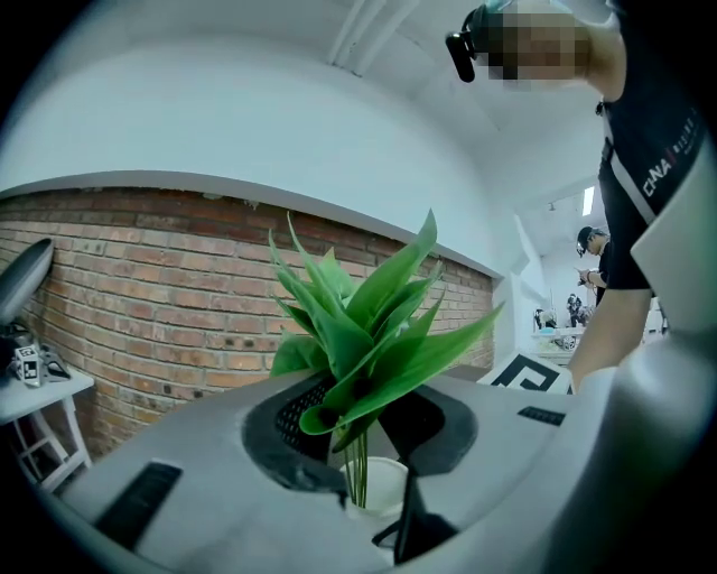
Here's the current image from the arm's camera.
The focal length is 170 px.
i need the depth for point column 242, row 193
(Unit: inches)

17.7 inches

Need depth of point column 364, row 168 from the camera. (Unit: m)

0.639 metres

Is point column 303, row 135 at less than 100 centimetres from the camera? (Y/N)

Y

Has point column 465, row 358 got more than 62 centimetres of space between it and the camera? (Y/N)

Y

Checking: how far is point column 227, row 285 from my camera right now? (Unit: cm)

46.2 centimetres

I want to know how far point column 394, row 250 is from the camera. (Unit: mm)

825 millimetres

